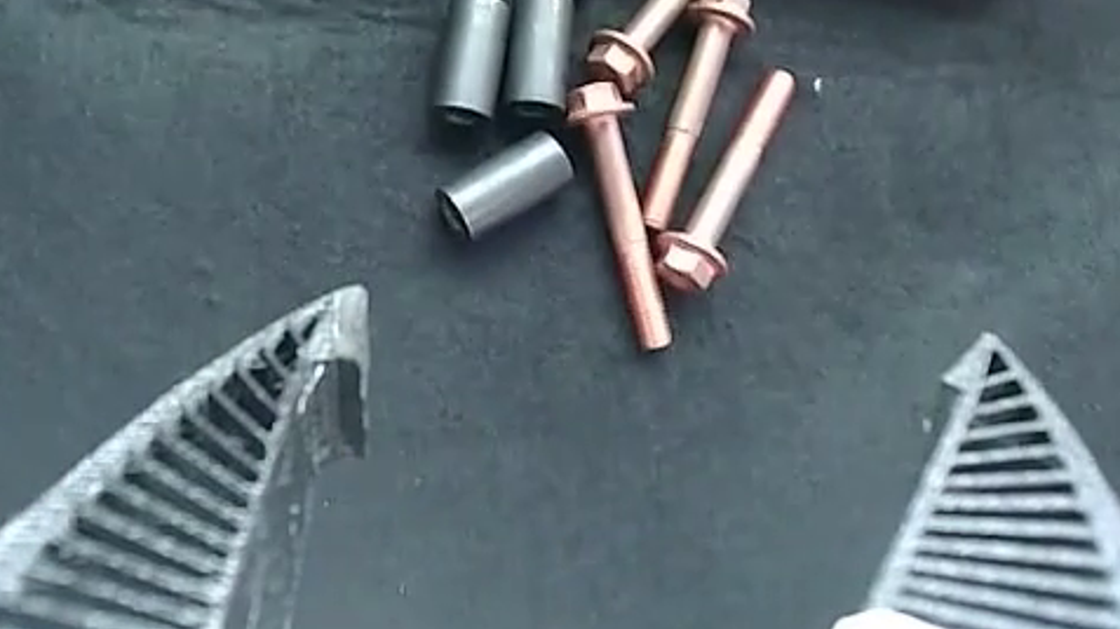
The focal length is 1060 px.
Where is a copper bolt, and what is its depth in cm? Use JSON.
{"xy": [595, 109], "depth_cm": 30.4}
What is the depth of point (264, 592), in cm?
9.9
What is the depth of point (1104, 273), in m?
0.336
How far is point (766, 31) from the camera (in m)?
0.338
